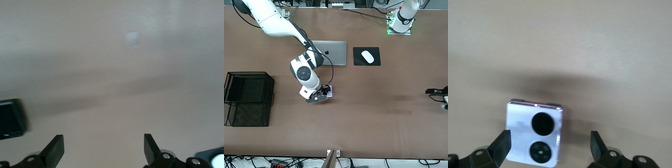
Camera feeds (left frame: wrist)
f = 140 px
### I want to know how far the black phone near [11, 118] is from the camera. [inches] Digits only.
11.0

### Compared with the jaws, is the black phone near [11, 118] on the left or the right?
left

